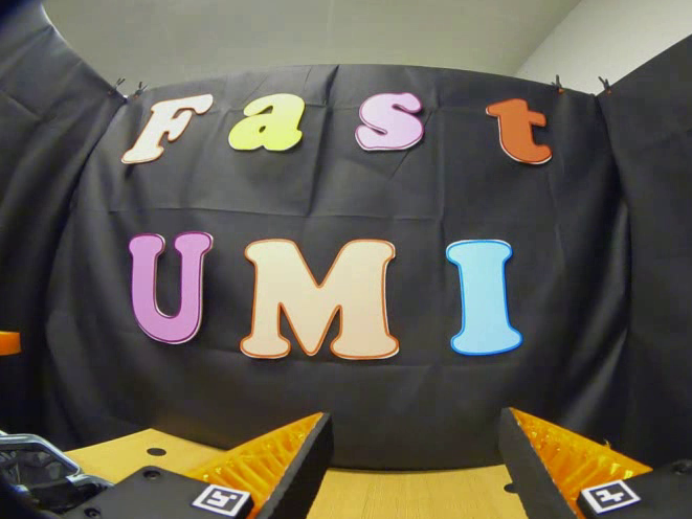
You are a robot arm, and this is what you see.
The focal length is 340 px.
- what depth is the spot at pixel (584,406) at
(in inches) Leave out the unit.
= 6.7
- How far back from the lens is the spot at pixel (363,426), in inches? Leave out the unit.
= 7.0
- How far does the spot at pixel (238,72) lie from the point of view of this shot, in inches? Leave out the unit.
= 10.4
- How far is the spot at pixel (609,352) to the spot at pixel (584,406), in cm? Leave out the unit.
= 4.9
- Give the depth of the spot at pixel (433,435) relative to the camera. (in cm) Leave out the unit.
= 17.3
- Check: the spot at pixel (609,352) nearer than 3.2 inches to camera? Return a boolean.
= false
